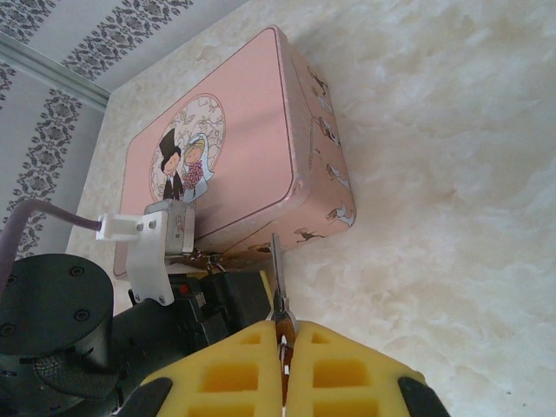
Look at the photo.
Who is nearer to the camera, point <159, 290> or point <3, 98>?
Point <159, 290>
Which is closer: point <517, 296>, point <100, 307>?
Point <100, 307>
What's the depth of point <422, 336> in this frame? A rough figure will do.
Approximately 229 mm
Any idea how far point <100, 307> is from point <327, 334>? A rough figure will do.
Approximately 124 mm
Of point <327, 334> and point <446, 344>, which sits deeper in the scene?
Point <446, 344>
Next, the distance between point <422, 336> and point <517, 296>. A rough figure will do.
Approximately 63 mm
